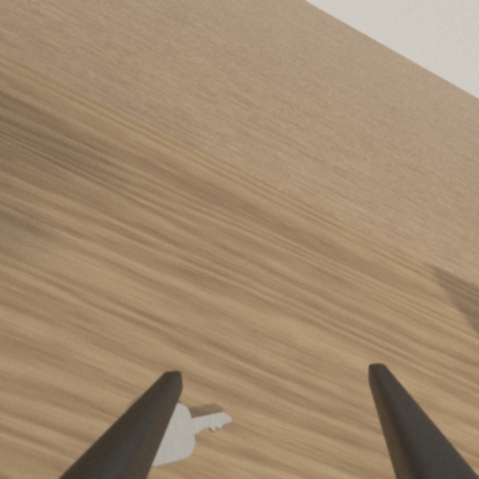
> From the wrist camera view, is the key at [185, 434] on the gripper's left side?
Yes
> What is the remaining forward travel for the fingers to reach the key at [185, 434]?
Approx. 2.7 cm
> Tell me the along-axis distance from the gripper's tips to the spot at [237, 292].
Approx. 10.6 cm
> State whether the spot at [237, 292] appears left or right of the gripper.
Left
